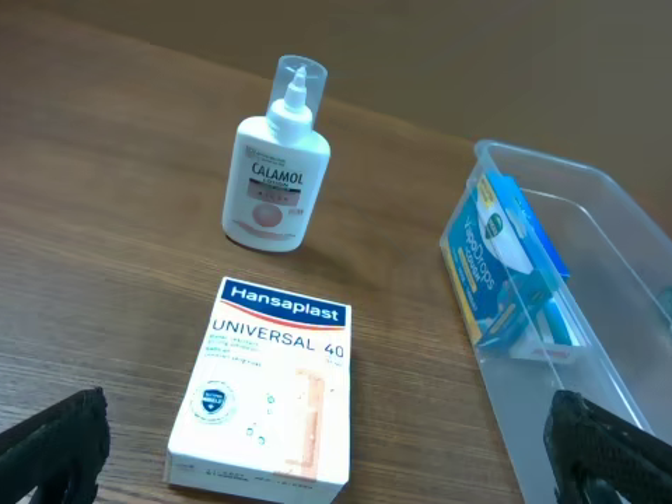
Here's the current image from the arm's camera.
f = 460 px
Does shifting the gripper rightward move it toward the Calamol bottle? Write 1 for yes and 0 for no.

0

left or right: gripper position relative to the white Hansaplast box seen at [259, 445] in the image?

right

Direction in the image for moving the white Hansaplast box seen at [259, 445] to the Calamol bottle? Answer up or down.

up

Would the fingertips end up short of the Calamol bottle if the gripper moved forward exactly 10 inches? Write 1 for yes and 0 for no.

0

